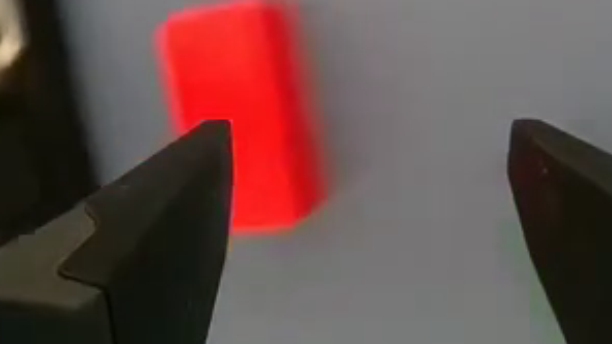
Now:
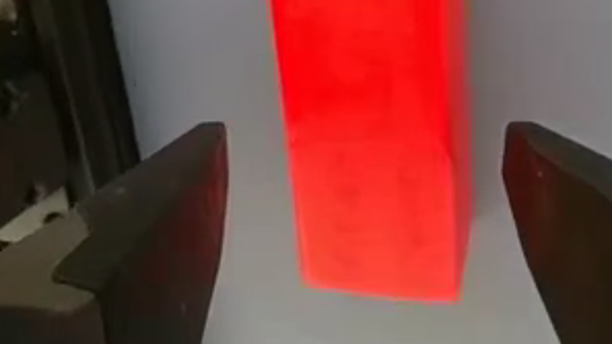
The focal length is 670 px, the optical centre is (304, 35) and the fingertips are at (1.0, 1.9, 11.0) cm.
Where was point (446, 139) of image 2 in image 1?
[283, 127]
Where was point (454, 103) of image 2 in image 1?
[288, 104]
